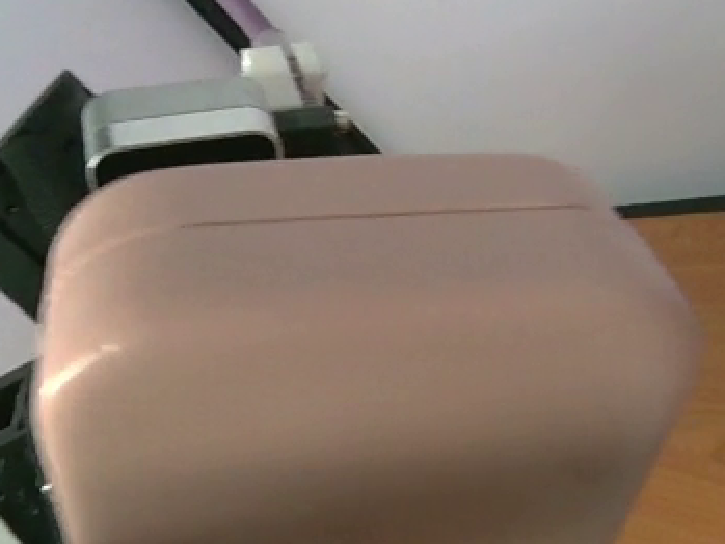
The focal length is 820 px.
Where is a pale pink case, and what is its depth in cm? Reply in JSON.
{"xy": [360, 401], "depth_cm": 8.0}
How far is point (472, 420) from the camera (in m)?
0.08
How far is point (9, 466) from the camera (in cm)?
29.5
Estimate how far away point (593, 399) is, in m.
0.08
